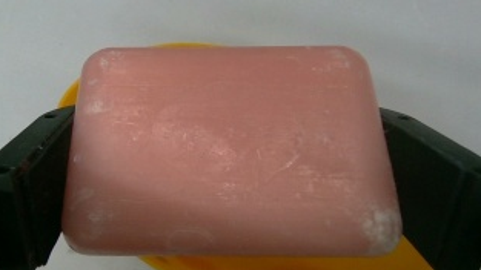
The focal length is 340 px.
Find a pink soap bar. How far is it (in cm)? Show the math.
Position in the image: (231, 163)
Endpoints: (71, 151), (386, 151)
Size in pixels = 386 − 71 = 315 px
Physical size ≈ 7.0 cm
Depth = focal length × physical size / size in pixels = 340 × 7.0 / 315 = 7.6 cm
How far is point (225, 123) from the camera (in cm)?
7.4
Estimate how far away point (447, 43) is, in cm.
15.9
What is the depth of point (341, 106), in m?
0.075
